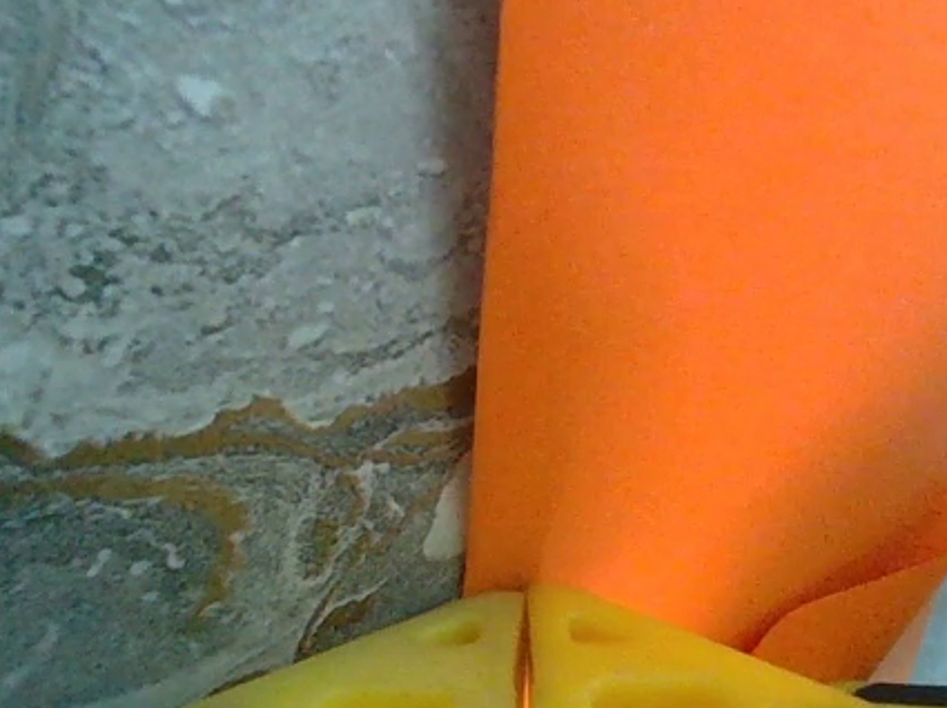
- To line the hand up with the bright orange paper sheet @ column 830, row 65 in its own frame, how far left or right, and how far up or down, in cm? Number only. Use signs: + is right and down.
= [2.9, -5.7]
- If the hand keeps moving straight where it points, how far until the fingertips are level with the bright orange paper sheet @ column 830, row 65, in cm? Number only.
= 1.4
